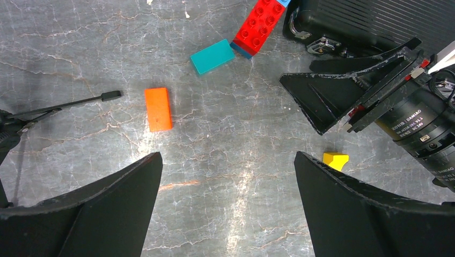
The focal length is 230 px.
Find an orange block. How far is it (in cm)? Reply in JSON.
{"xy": [158, 108], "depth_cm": 27.4}
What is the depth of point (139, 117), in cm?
29.4
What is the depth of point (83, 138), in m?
0.284
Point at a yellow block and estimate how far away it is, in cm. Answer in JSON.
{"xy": [335, 159], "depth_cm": 32.7}
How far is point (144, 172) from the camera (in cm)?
11.7
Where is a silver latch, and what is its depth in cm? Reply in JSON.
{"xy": [322, 45], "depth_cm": 29.3}
